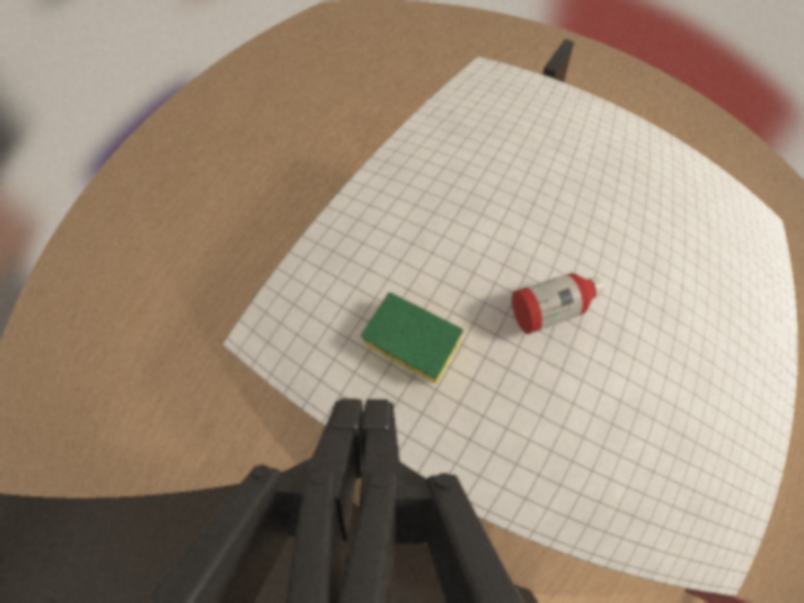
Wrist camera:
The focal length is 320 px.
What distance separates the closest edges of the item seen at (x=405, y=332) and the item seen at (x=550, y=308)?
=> 8.2 cm
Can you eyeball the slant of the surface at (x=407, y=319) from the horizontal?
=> 0°
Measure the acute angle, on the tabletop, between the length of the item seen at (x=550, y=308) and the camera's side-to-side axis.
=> 16°
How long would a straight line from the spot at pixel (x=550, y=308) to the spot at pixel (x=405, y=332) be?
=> 18.2 cm
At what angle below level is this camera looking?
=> 66°
